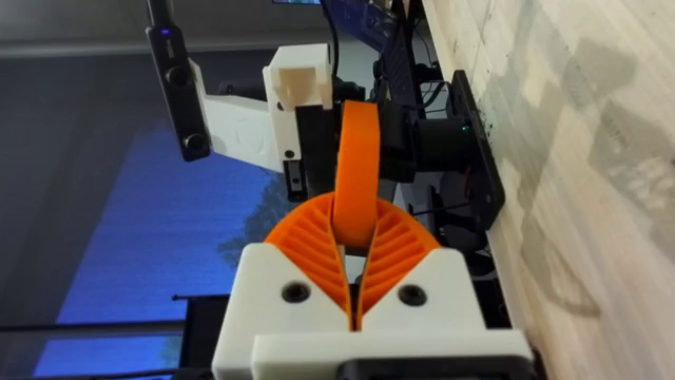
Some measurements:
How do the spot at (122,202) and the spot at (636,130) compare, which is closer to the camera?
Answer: spot at (636,130)
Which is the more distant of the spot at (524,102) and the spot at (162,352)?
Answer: spot at (162,352)
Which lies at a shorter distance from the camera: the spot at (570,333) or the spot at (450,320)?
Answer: spot at (450,320)
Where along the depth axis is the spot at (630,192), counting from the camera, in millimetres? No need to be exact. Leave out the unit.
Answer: 210
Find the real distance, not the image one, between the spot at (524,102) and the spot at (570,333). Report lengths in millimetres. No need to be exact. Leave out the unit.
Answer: 182
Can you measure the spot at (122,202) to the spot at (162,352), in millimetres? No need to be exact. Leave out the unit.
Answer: 1015
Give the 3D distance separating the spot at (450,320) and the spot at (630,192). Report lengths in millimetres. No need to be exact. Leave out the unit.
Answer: 165
